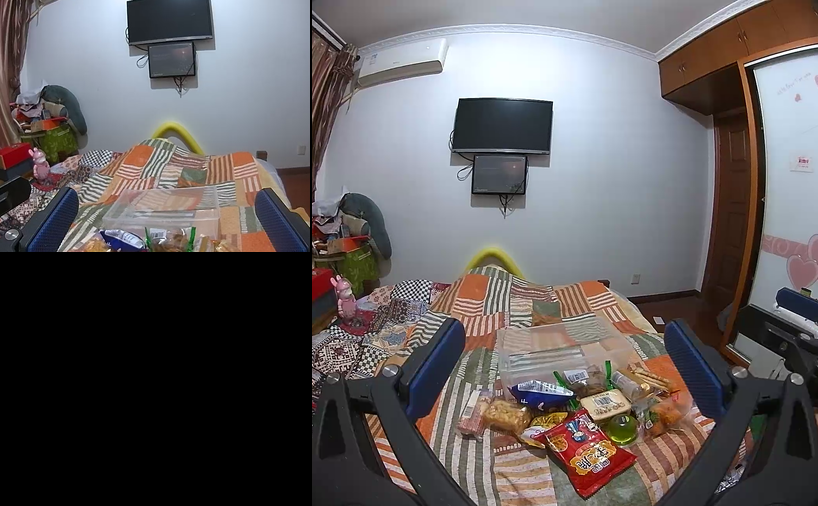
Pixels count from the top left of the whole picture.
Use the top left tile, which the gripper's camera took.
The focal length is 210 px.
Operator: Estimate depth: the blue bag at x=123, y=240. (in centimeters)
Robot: 36.1 cm.
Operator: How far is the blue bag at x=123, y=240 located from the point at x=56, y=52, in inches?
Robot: 85.6 in.
